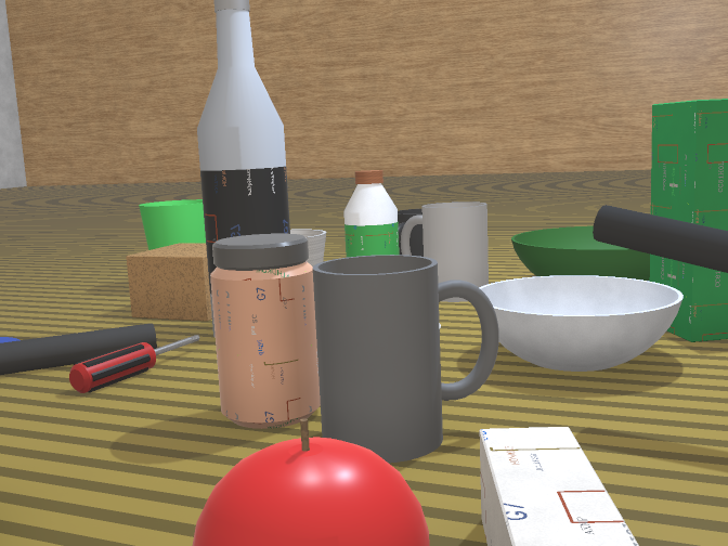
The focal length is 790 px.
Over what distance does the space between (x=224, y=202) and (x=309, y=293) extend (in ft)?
0.73

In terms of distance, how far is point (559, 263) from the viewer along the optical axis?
0.78 m

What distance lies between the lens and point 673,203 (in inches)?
25.14

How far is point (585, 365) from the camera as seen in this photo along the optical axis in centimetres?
55.0

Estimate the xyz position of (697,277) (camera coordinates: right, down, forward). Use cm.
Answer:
(26.0, 0.4, 61.8)

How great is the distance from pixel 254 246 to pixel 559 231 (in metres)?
0.56

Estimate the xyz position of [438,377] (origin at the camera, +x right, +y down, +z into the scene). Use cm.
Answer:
(4.1, 5.8, 43.6)

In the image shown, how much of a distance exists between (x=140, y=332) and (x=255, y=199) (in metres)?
0.15

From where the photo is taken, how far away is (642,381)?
53.6cm

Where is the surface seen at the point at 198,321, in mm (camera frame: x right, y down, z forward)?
(-164, 48, 784)

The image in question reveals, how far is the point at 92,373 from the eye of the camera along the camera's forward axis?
0.56 meters

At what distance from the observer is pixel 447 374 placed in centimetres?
57.3

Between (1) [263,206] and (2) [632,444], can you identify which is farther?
(1) [263,206]

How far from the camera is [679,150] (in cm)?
62.3

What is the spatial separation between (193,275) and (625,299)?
1.327ft

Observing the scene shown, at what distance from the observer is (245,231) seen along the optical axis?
0.68 meters

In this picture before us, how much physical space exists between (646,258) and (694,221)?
145 millimetres

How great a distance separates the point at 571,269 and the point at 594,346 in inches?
10.16

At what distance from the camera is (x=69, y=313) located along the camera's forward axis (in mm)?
850
